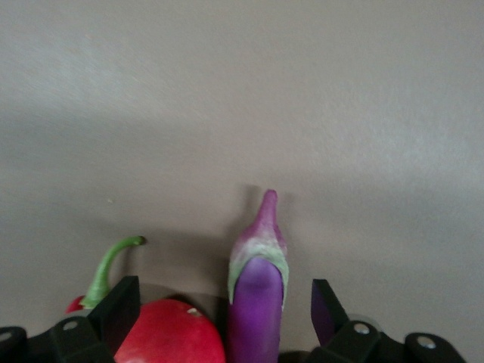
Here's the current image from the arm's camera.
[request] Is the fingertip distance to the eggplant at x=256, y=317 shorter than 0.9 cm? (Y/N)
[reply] N
